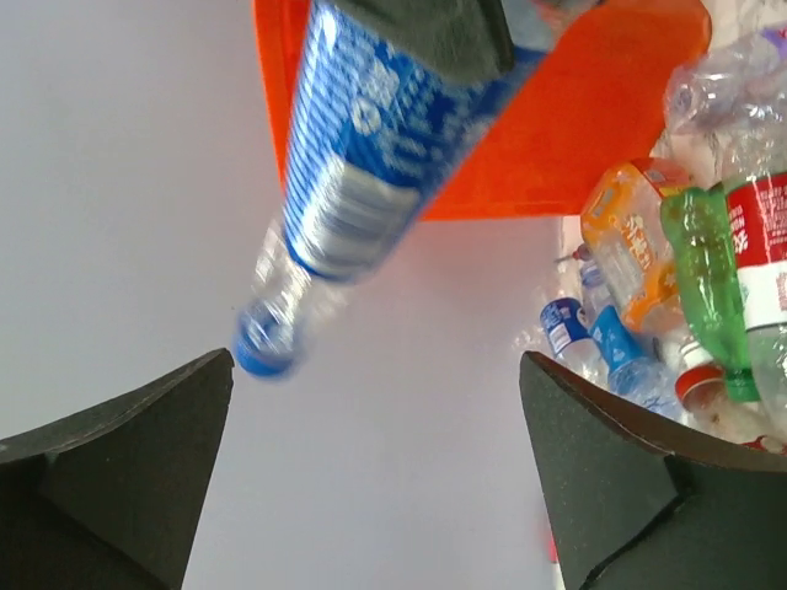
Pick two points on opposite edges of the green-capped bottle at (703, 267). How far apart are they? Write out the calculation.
True size ≈ 13.0 cm
Opposite edges: (690, 188), (719, 362)
Size in pixels = sqrt((719 - 690)^2 + (362 - 188)^2) = 176 px
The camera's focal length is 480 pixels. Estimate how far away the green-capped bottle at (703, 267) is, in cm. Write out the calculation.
Depth = focal length * true size / size in pixels = 480 * 13.0 / 176 = 35.5 cm
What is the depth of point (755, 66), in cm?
35.0
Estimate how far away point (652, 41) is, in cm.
41.0
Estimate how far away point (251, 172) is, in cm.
70.4
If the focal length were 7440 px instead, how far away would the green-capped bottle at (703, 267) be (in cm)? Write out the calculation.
Depth = focal length * true size / size in pixels = 7440 * 13.0 / 176 = 549.5 cm
